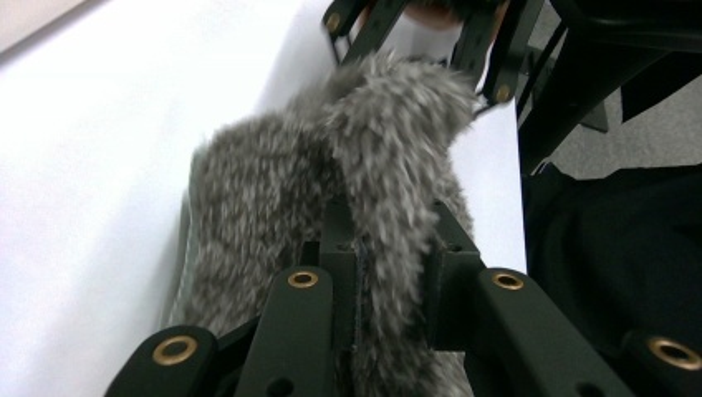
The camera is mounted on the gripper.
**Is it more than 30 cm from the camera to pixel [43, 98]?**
Nope.

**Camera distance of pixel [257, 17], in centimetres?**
24.9 cm.

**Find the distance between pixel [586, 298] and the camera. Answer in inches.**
10.7 in.

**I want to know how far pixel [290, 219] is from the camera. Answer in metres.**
0.119 m.

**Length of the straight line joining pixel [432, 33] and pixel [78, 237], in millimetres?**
269 mm.

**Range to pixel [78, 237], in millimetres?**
167 mm.

